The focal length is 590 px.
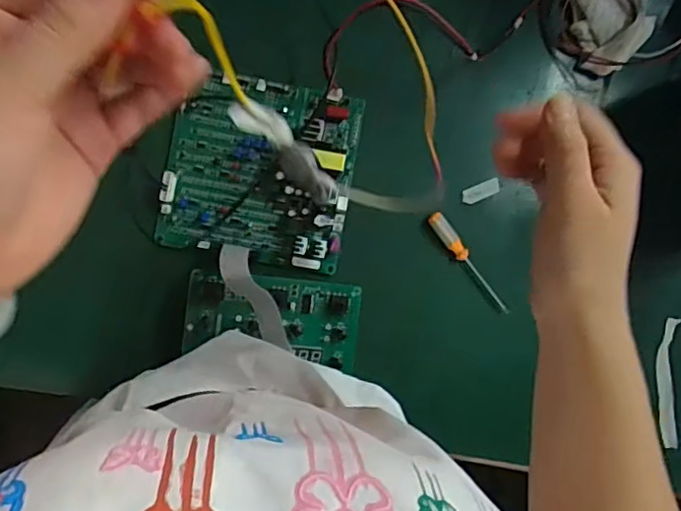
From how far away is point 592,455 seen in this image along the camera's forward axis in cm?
31.4

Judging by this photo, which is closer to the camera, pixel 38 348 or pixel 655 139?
pixel 38 348

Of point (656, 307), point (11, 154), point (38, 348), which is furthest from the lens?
point (656, 307)

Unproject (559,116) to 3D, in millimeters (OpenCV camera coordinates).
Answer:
(109, -69, 292)

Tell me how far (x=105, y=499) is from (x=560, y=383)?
236 millimetres

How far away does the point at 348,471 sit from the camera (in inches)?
9.63

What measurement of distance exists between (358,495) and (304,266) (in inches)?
14.27

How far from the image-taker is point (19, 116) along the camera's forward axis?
0.608 ft

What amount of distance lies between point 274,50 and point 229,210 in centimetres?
17.6

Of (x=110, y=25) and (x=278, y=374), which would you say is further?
(x=278, y=374)

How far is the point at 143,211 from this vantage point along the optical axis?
55.3 cm

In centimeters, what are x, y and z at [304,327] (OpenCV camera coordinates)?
(-3.5, 7.0, 57.4)

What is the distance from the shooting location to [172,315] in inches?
22.09

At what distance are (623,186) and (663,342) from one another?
402 mm

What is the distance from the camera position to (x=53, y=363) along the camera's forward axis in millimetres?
534

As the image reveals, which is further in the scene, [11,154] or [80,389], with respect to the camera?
[80,389]

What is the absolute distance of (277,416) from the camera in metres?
0.307

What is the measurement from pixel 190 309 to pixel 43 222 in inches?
13.54

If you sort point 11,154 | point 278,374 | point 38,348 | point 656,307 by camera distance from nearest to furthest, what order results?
point 11,154
point 278,374
point 38,348
point 656,307

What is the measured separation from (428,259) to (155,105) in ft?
1.278

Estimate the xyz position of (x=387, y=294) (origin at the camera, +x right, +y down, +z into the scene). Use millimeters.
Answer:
(48, 40, 597)

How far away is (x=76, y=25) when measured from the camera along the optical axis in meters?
0.184

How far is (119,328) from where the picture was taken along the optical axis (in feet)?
1.814
